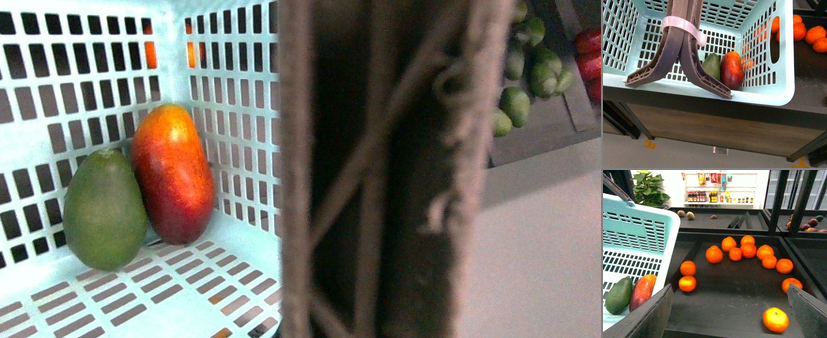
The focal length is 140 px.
Of the pair the dark shelf @ (x=732, y=299) and the spot at pixel (x=619, y=289), the one farther out is the dark shelf @ (x=732, y=299).
The distance between the lens and the spot at pixel (x=817, y=288) is 0.568 meters.
Looking at the spot at pixel (x=694, y=277) and the spot at pixel (x=657, y=210), what sits nearer the lens is the spot at pixel (x=657, y=210).
Between the dark shelf @ (x=732, y=299) and the spot at pixel (x=657, y=210), the distance is 0.440 meters.
Measured from the camera, the spot at pixel (x=691, y=283) is 0.566 meters away.
